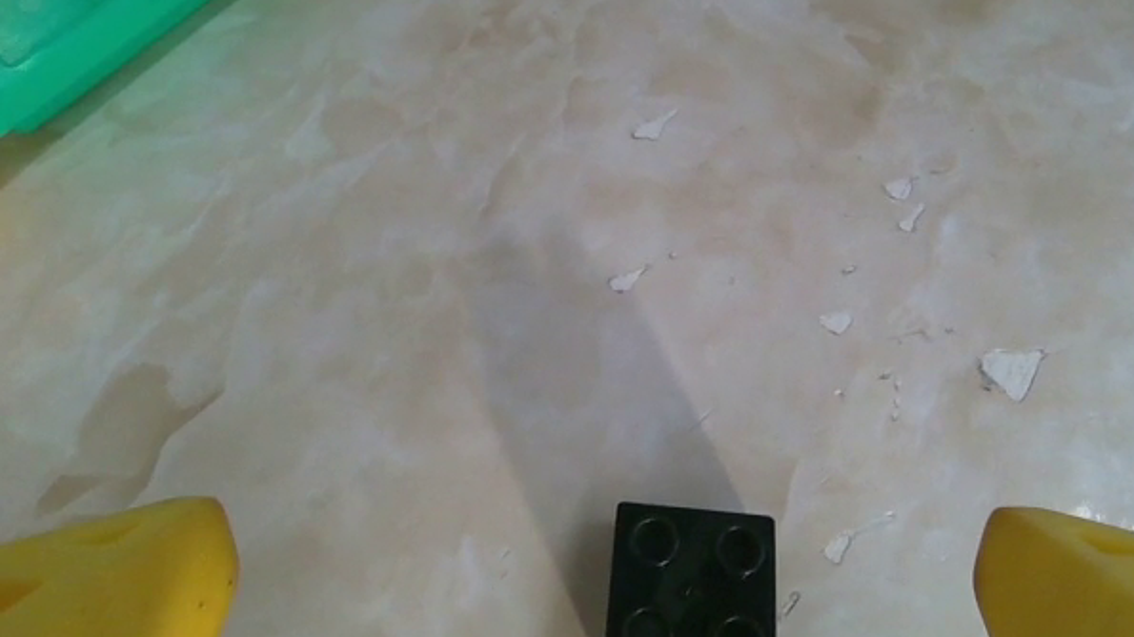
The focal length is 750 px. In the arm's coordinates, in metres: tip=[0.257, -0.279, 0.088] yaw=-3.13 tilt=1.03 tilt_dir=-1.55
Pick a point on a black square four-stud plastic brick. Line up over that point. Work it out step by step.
Black square four-stud plastic brick: pixel (692, 573)
Going straight down, the gripper lands at: (605, 610)
Offset right in the picture ≈ 0.017 m
Offset up in the picture ≈ 0.007 m
Picture right, in the arm's axes = (cos(yaw), sin(yaw)) = (cos(-3.13), sin(-3.13)) = (-1.000, -0.012)
Picture up, in the arm's axes = (-sin(yaw), cos(yaw)) = (0.012, -1.000)
Move = offset right × picture right + offset up × picture up = 0.017 × (-1.000, -0.012) + 0.007 × (0.012, -1.000) = (-0.017, -0.007) m
New position = tip + move = (0.257, -0.279) + (-0.017, -0.007) = (0.240, -0.286) m
Length of the move = √((-0.017)² + (-0.007)²) = 0.018 m
Lined up already (within 0.02 m)? 0.018 < 0.02, so yes
